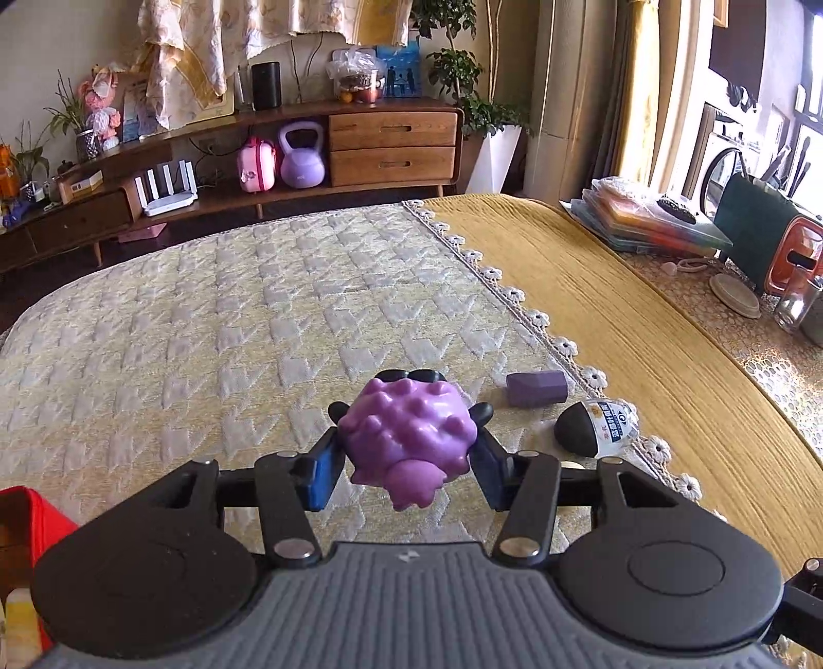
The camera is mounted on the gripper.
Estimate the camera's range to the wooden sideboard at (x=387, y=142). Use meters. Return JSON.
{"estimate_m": 1.32}
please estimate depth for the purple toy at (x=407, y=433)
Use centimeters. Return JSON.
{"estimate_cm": 12}
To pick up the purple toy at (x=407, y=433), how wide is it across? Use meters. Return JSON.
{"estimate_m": 0.04}
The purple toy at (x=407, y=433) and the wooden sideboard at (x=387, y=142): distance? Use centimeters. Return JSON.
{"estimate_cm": 144}
